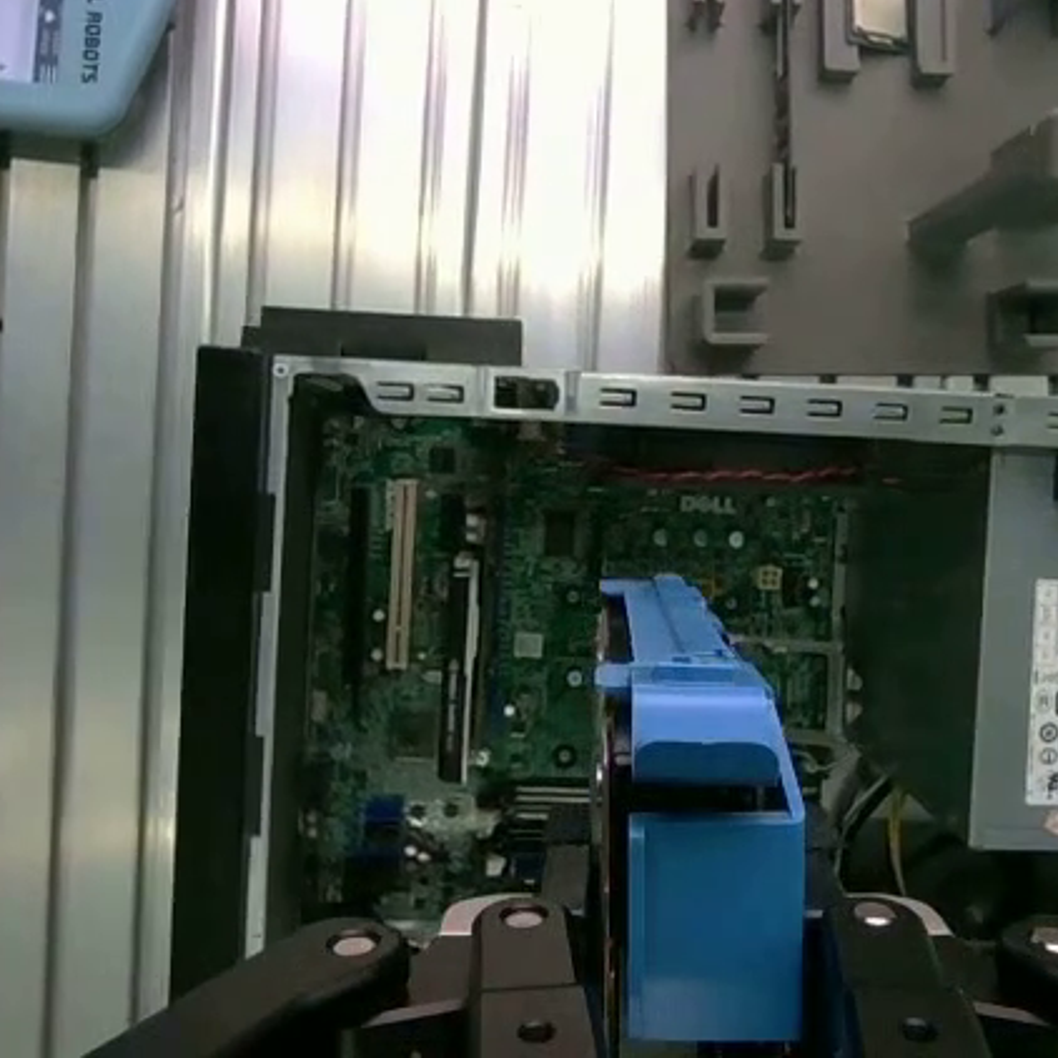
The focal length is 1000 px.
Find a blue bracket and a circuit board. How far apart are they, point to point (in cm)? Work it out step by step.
Blue bracket: at (713, 876), depth ≈ 11.8 cm
Circuit board: at (402, 796), depth ≈ 46.0 cm
Gap across the image ≈ 15.1 cm
Depth gap = 46.0 - 11.8 = 34.2 cm
Distance = √(gap across the image² + depth gap²) = √(15.1² + 34.2²) = 37.4 cm
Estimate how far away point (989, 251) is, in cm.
49.4
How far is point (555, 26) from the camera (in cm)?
48.4
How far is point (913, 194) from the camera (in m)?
0.49
